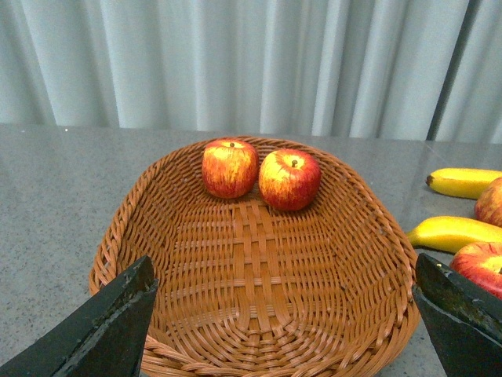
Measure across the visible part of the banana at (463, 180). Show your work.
Physical span ≈ 4.1 cm
Opposite edges: (462, 197), (464, 168)
Apparent span = √((464 − 462)² + (197 − 168)²) = 29 px
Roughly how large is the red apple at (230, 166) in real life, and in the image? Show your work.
Physical span ≈ 7.6 cm
Opposite edges: (230, 138), (230, 198)
Apparent span = 198 − 138 = 60 px
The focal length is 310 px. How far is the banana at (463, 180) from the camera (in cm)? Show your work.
Distance from the camera = focal length × physical span / apparent span = 310 × 4.1 / 29 = 43.8 cm
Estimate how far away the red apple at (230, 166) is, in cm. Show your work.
Distance from the camera = focal length × physical span / apparent span = 310 × 7.6 / 60 = 39.3 cm
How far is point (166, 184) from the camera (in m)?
0.359
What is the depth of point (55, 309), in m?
0.263
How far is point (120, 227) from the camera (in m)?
0.257
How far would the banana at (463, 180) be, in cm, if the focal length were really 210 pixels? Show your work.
Distance from the camera = focal length × physical span / apparent span = 210 × 4.1 / 29 = 29.7 cm
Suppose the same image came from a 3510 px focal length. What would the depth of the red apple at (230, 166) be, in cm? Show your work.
Distance from the camera = focal length × physical span / apparent span = 3510 × 7.6 / 60 = 444.6 cm
